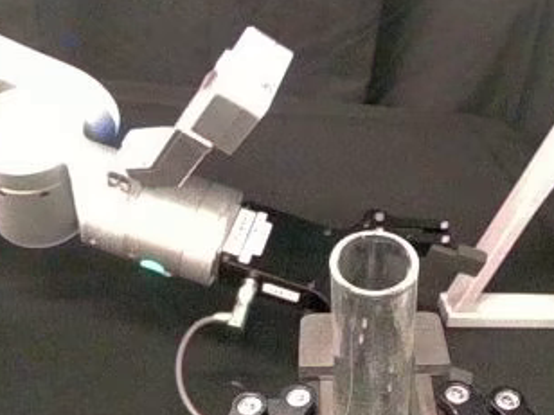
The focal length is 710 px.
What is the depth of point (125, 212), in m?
0.385
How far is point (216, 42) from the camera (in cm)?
83.1
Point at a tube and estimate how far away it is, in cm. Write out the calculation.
Position in the image: (373, 261)
Endpoints: (335, 354), (412, 354)
Apparent span = 412 − 335 = 77 px
True span ≈ 1.7 cm
Distance from the camera = focal length × true span / apparent span = 710 × 1.7 / 77 = 15.7 cm
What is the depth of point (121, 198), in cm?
38.3
